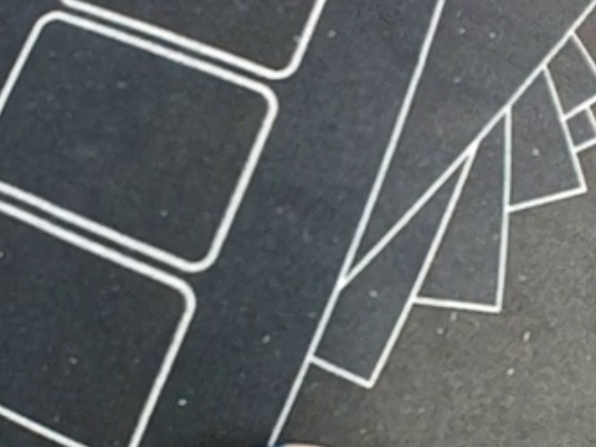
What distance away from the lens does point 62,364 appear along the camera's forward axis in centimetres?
9.3

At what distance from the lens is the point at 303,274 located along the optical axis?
9.9cm

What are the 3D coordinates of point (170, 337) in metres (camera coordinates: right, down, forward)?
(-0.021, 0.019, 0.096)

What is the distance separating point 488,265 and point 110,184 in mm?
66

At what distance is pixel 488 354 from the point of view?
0.10m

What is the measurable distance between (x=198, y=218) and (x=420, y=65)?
4.8cm

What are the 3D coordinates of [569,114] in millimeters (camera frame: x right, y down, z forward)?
(52, -21, 108)

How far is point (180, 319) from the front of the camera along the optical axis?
0.10 meters

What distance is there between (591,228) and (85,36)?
0.10m

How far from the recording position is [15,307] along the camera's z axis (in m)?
0.09

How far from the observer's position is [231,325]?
97mm

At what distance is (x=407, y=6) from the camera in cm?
10.6

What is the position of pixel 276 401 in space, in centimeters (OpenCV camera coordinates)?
(-0.3, 2.9, 9.6)

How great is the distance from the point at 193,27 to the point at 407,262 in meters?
0.05

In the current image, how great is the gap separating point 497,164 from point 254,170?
0.04 m

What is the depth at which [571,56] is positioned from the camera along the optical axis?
0.358ft

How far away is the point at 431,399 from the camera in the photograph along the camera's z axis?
3.91 inches
